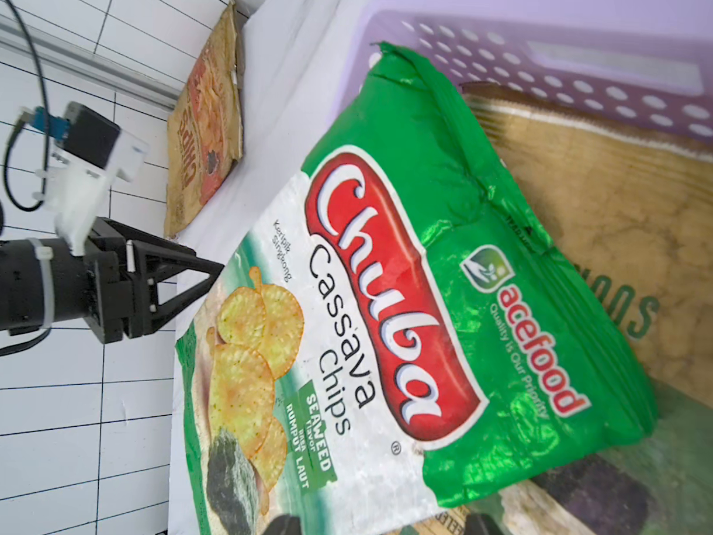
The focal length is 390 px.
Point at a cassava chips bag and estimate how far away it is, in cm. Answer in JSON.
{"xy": [409, 361], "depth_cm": 16.6}
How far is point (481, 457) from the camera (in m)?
0.142
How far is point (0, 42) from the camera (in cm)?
57.7
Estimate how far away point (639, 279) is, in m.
0.124
